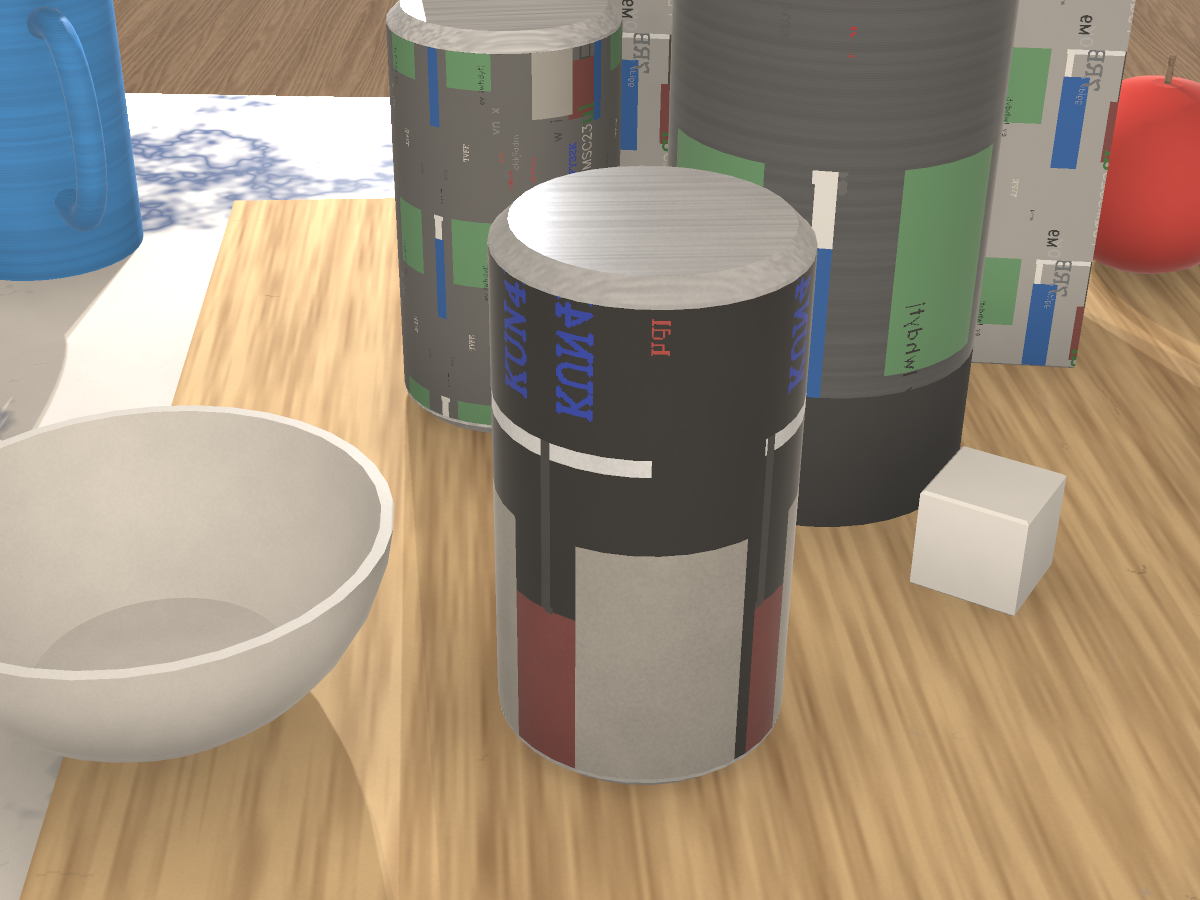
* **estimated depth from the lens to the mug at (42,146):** 59.1 centimetres
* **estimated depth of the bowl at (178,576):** 43.2 centimetres
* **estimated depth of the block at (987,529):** 42.8 centimetres
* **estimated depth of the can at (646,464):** 33.3 centimetres
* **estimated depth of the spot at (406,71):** 46.9 centimetres
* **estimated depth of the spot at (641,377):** 32.4 centimetres
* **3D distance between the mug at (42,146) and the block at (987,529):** 35.4 centimetres
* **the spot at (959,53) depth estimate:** 41.3 centimetres
